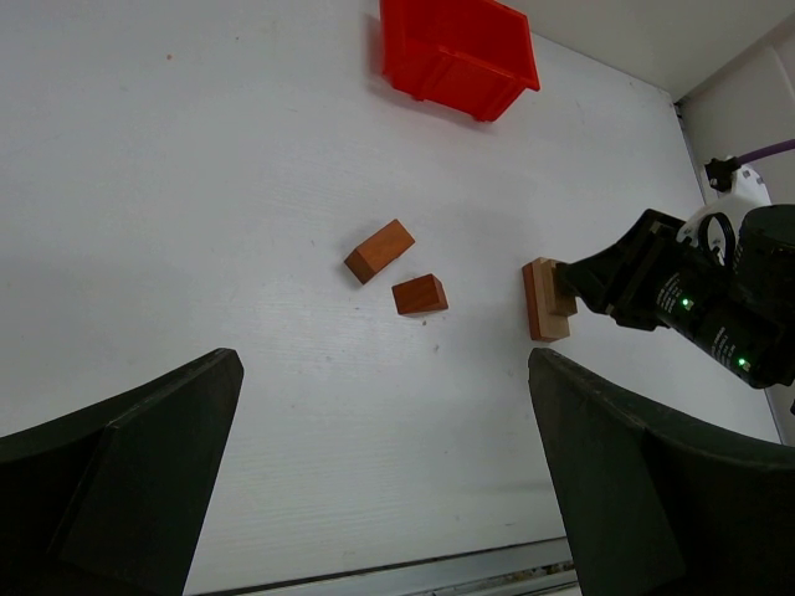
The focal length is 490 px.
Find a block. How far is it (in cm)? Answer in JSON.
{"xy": [390, 241], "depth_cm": 45.1}
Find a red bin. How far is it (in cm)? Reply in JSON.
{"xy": [460, 55], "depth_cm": 51.4}
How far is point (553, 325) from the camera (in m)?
0.52
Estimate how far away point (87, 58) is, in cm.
40.9
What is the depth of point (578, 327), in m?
0.57
